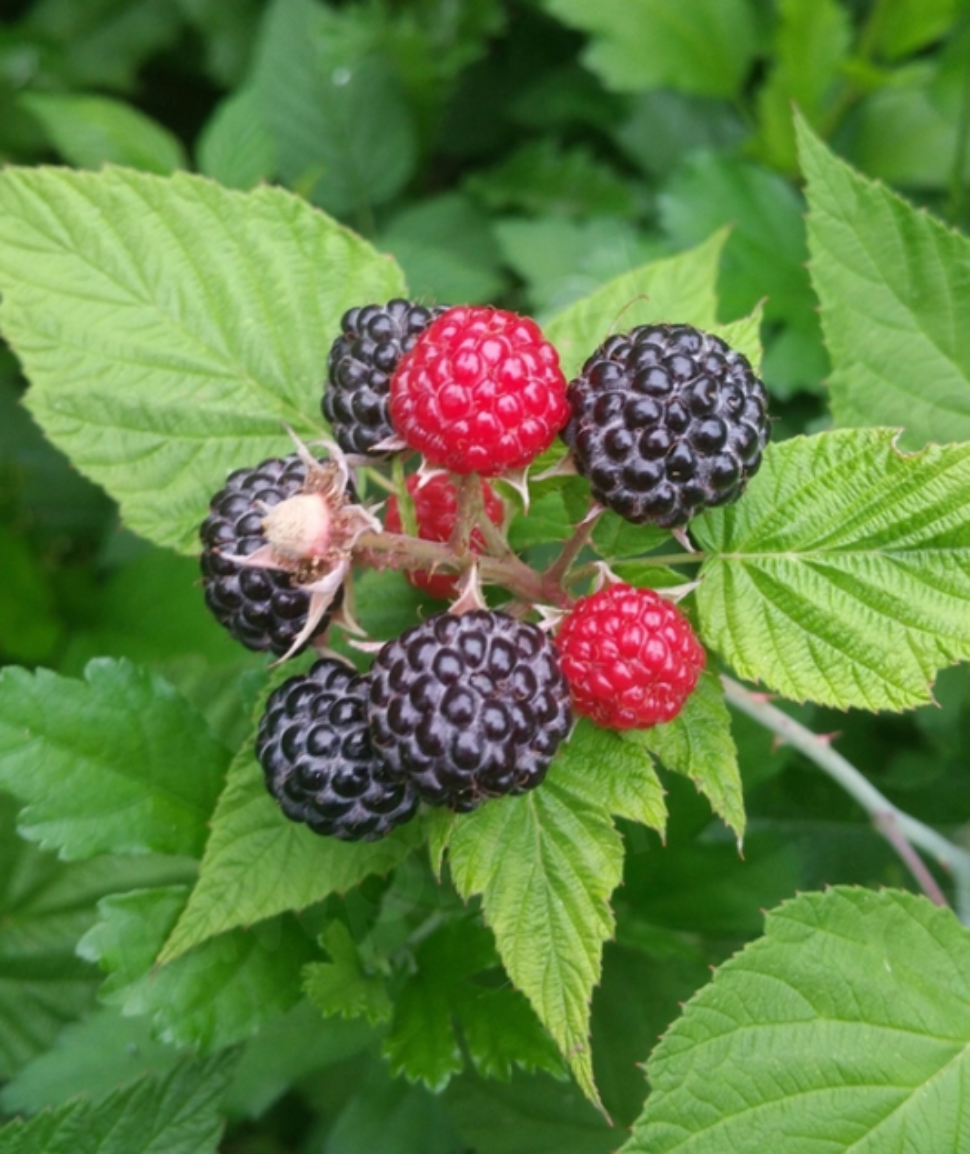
Input: Let's figure out how wide the ripe black berry at pixel <666, 423> is.
Output: My estimate is 0.014 m.
Input: How wide is the unripe red berry at pixel <628, 657> from the gripper's point of view?
Output: Looks like 0.010 m.
Input: Quick one: depth of the green leaf at pixel <548, 898>?
Output: Around 0.112 m.
